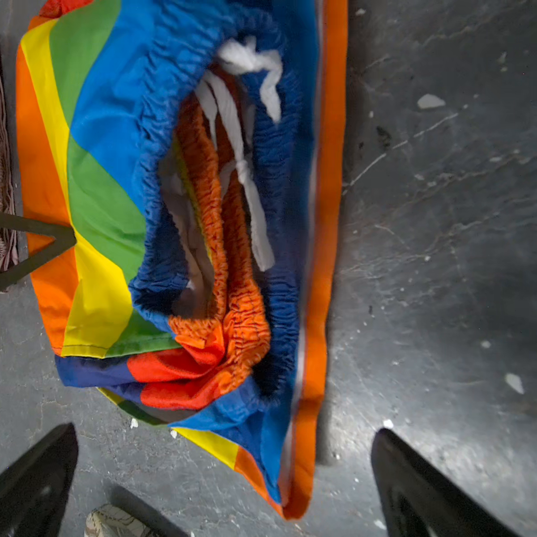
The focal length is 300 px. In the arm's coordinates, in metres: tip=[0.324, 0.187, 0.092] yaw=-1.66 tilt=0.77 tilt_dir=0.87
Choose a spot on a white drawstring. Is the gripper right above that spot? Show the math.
White drawstring: pixel (262, 250)
Where the gripper would land: (305, 373)
Error right in the picture ≈ -0.008 m
Error up in the picture ≈ 0.056 m
Picture right, in the arm's axes = (cos(yaw), sin(yaw)) = (cos(-1.66), sin(-1.66)) = (-0.089, -0.996)
Picture up, in the arm's axes = (-sin(yaw), cos(yaw)) = (0.996, -0.089)
Move = error right × picture right + error up × picture up = -0.008 × (-0.089, -0.996) + 0.056 × (0.996, -0.089) = (0.056, 0.003) m
Goal = tip + move = (0.324, 0.187) + (0.056, 0.003) = (0.380, 0.190) m
Distance to move = √(0.056² + 0.003²) = 0.056 m
Lined up (within 0.02 m)? 0.056 ≥ 0.02, so no
